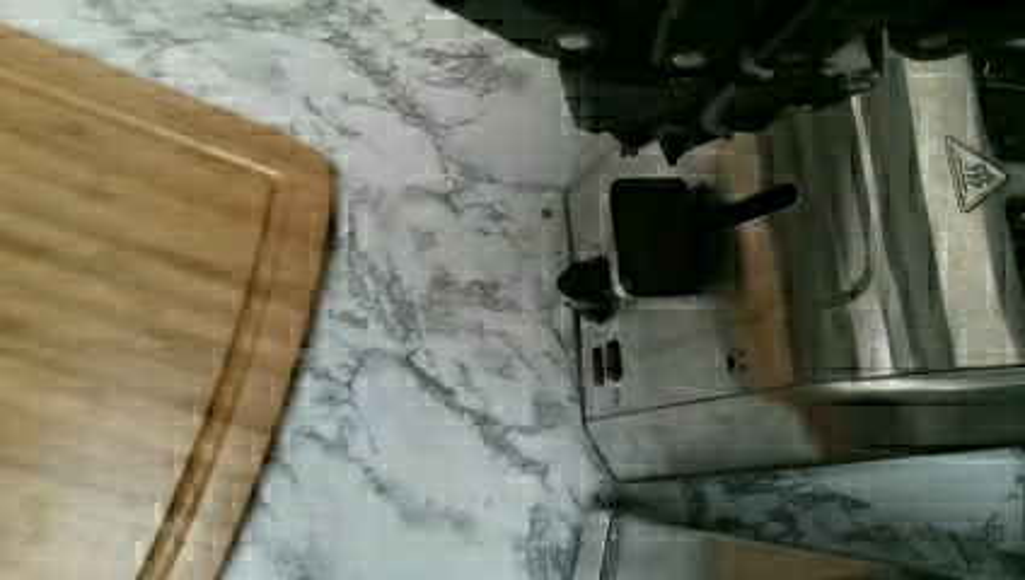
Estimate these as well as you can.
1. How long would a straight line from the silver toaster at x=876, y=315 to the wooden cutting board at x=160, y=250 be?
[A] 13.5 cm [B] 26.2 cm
B
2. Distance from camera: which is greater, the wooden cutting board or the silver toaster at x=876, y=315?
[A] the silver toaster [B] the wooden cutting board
B
